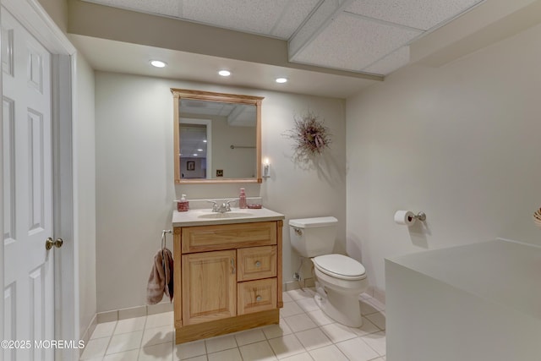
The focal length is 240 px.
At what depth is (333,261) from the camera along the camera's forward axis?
2.10 meters

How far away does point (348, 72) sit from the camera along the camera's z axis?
211cm

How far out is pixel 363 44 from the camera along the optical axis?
5.48 ft

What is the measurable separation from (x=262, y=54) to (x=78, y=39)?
1.18 m

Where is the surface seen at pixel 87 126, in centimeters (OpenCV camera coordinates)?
(-131, -39, 175)

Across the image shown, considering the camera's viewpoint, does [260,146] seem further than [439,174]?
Yes

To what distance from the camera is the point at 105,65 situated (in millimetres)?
1854

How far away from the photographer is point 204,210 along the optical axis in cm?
216

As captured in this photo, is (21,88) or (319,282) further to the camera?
(319,282)

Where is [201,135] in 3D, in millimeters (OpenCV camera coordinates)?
(-626, -407, 2219)

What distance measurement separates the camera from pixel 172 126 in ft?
7.01

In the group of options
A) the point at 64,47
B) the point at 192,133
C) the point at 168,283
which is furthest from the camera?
the point at 192,133

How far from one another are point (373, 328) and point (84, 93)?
2753 millimetres

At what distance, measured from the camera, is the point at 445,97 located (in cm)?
172

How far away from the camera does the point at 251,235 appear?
1825mm

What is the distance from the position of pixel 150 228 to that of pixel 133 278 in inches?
16.9

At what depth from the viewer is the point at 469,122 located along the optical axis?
62.4 inches

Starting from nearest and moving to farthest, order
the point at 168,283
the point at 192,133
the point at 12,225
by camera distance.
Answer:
the point at 12,225 < the point at 168,283 < the point at 192,133

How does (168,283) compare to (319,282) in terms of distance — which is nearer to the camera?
(168,283)

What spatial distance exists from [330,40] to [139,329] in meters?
2.55

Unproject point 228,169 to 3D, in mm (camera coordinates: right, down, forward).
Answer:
(-396, -104, 2312)

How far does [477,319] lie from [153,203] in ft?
6.96

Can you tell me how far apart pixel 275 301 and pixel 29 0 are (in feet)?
7.19
